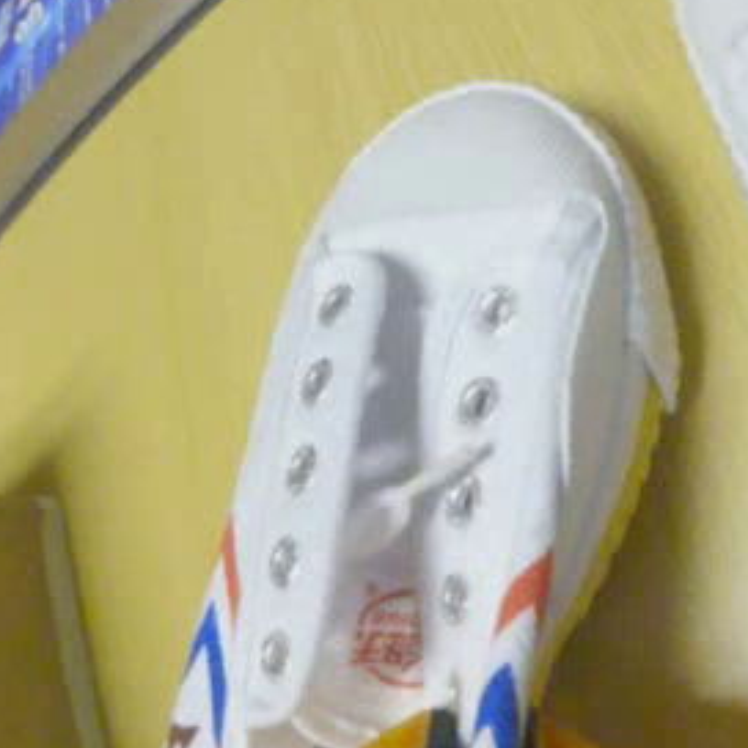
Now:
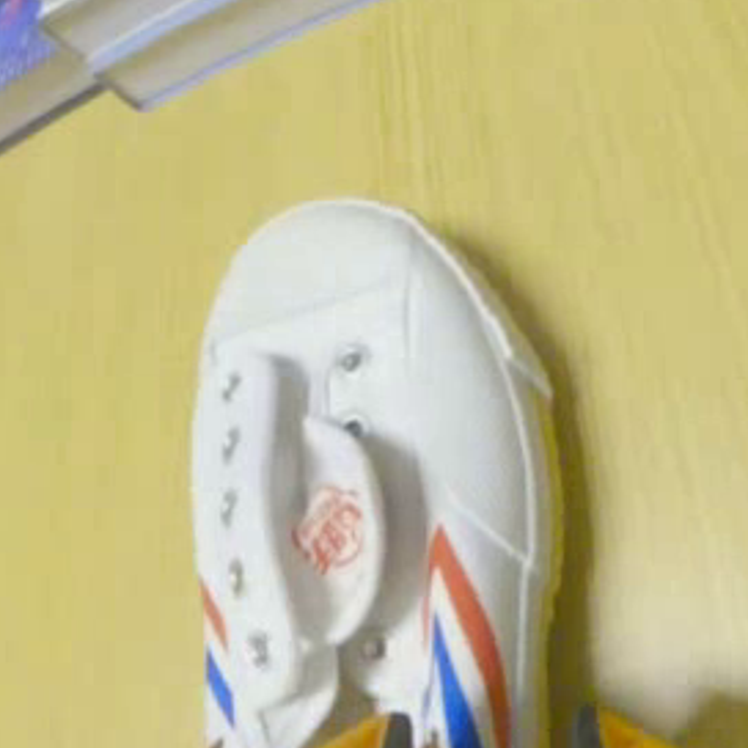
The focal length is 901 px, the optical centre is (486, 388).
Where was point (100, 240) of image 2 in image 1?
[353, 94]
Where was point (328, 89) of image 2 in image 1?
out of view
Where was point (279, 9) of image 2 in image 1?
out of view
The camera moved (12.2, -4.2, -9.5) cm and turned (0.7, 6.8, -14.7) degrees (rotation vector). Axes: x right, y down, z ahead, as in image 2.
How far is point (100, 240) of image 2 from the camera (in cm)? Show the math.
Match in image 1: (353, 94)
Lens distortion: too large to triangulate
Estimated depth ~ 36.2 cm
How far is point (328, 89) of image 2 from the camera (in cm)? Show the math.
Match in image 1: out of view, so can't triangulate
Estimated depth ~ 33.0 cm
